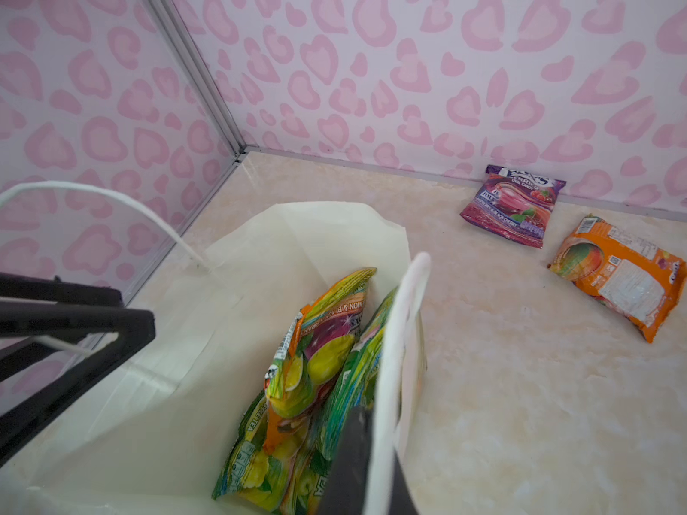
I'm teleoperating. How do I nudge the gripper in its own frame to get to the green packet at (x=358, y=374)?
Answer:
Left 4 millimeters; down 75 millimeters; forward 89 millimeters
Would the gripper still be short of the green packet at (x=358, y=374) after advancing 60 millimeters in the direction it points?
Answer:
Yes
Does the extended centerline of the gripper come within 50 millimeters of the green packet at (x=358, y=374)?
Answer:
No
